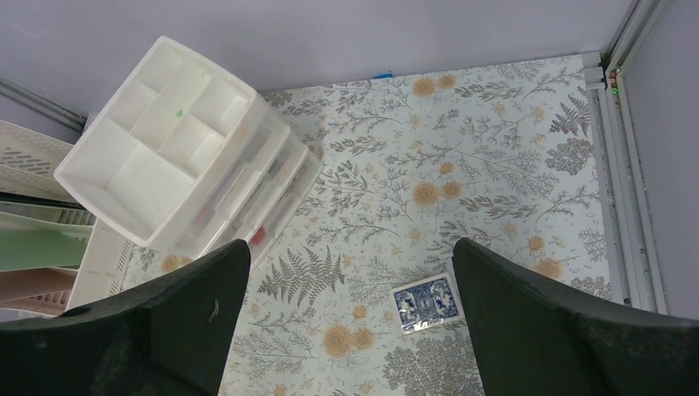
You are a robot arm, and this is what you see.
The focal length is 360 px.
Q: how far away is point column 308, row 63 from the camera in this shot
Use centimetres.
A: 65.8
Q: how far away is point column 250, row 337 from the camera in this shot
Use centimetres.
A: 58.6
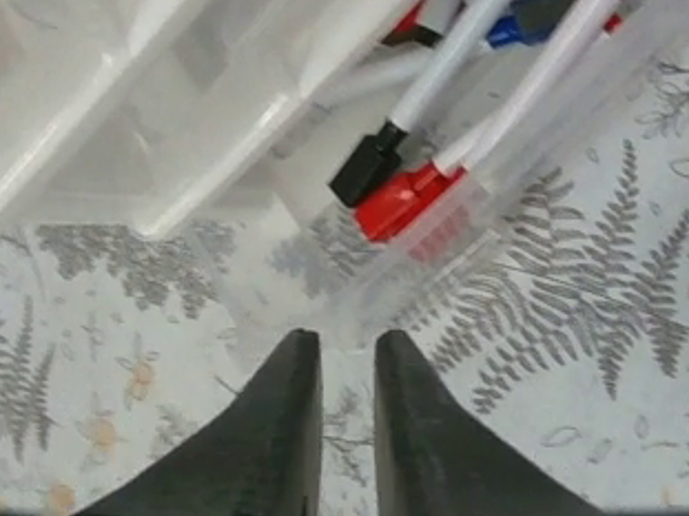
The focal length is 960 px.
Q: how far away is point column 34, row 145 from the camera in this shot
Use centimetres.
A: 23.1
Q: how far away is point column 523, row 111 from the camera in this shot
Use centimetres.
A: 28.8
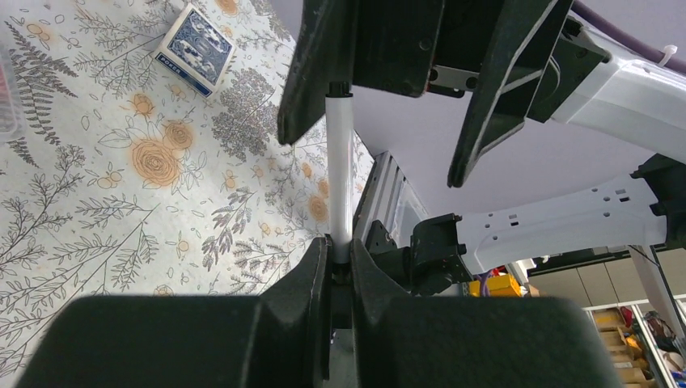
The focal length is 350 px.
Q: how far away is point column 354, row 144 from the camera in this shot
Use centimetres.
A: 63.3
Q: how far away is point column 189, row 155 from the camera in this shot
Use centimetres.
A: 33.3
